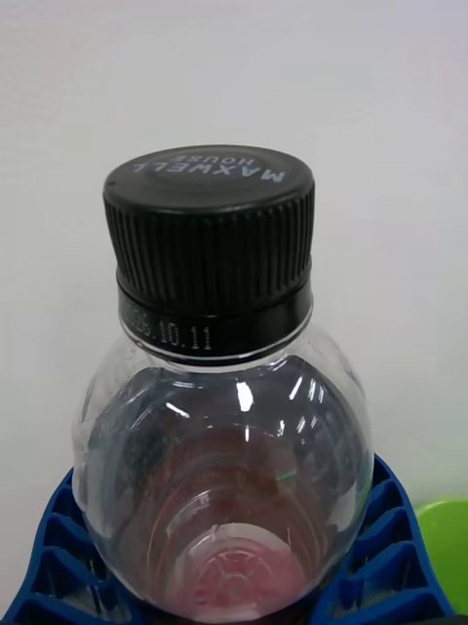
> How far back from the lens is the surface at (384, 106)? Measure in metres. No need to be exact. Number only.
0.20
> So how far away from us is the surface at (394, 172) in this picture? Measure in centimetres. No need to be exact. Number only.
21
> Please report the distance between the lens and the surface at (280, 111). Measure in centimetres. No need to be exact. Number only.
19
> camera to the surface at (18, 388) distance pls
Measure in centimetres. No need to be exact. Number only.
19
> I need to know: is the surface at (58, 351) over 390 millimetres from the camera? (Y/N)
N.
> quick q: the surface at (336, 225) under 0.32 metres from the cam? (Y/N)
Y.
